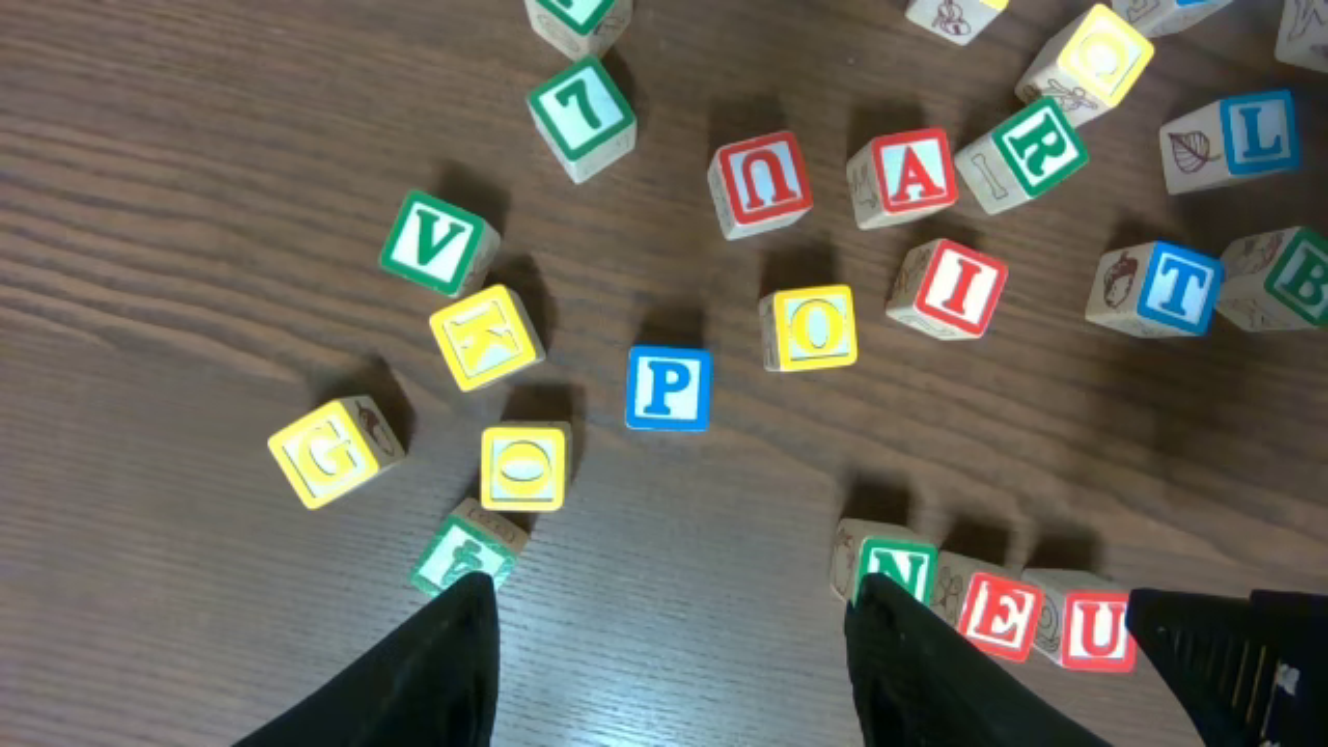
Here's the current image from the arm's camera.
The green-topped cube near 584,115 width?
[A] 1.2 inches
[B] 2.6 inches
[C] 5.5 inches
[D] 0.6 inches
A
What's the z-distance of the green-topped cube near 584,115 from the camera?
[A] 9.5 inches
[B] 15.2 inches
A
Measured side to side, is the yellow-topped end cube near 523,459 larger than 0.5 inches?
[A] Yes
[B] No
A
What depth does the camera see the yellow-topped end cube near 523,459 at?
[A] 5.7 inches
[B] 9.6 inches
B
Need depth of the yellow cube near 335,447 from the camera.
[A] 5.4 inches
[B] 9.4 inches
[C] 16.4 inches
B
